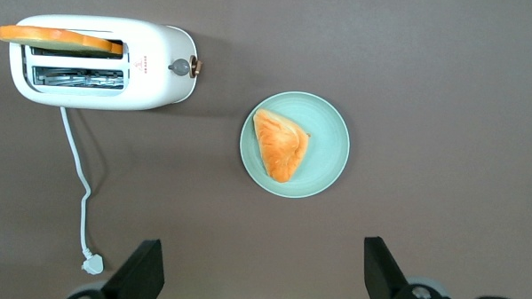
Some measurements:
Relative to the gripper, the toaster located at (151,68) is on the left.
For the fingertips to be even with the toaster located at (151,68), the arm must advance 32.6 cm.
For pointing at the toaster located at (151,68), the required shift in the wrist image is up.
